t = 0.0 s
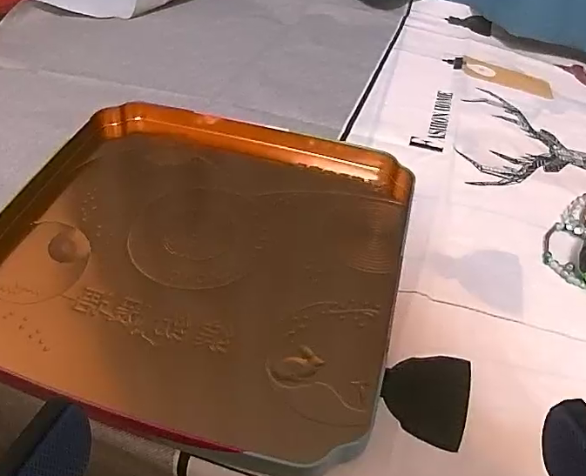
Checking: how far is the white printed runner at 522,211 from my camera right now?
382 mm
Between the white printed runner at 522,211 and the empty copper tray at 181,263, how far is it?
252 mm
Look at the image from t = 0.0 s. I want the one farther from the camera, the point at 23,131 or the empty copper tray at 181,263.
the point at 23,131
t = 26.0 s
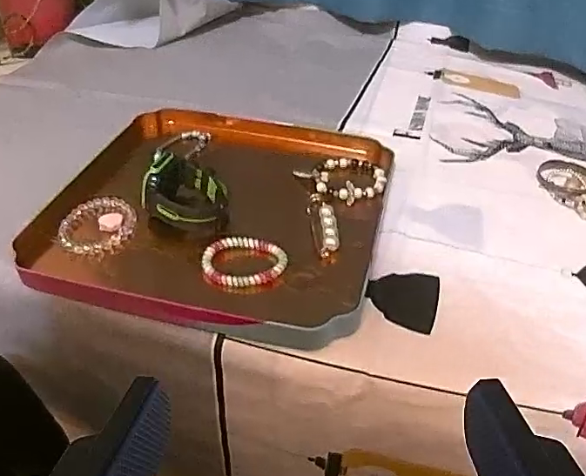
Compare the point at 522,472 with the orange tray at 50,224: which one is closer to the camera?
the point at 522,472
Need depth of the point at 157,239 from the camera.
392 mm
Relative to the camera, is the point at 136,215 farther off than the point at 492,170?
no
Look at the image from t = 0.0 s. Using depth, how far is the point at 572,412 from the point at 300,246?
249 mm
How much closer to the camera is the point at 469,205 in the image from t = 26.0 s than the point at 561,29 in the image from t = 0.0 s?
163 mm
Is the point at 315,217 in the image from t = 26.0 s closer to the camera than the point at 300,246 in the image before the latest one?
no
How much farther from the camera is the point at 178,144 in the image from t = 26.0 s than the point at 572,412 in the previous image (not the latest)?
413 mm
